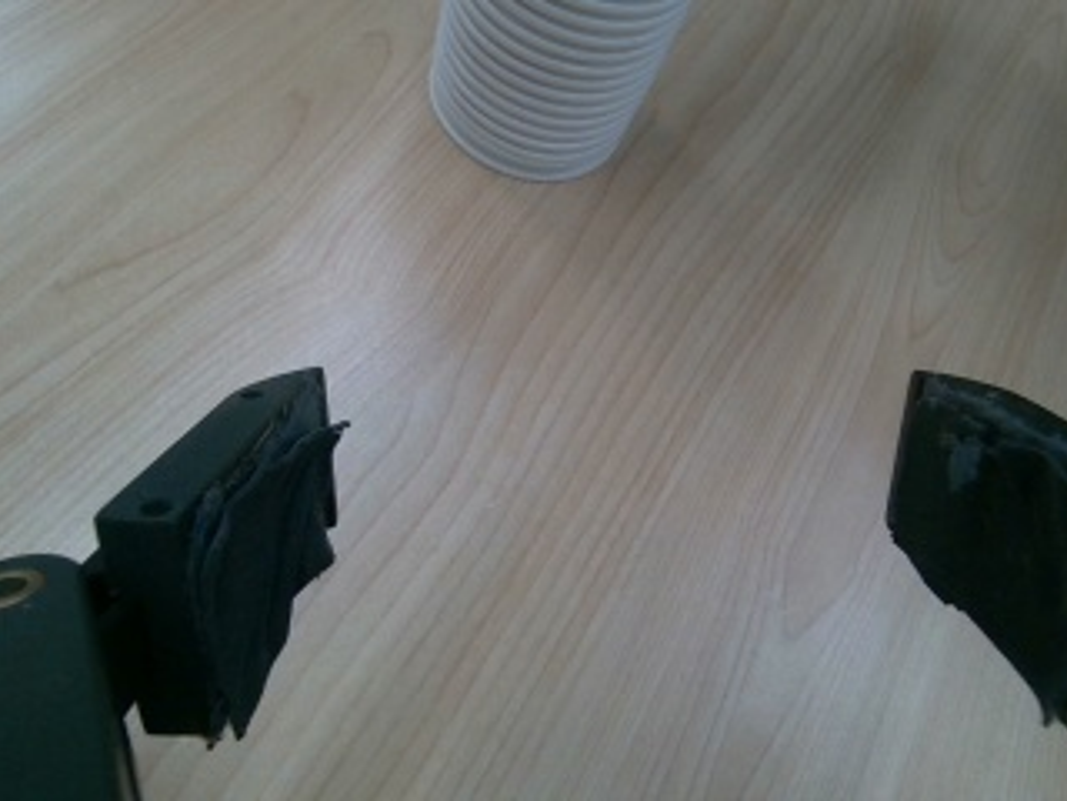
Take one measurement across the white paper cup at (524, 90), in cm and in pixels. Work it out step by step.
Real size ≈ 7.2 cm
Endpoints: (431, 90), (648, 90)
Size in pixels = 648 − 431 = 217 px
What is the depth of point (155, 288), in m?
0.203
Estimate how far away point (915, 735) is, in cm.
21.0
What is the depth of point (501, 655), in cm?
19.0
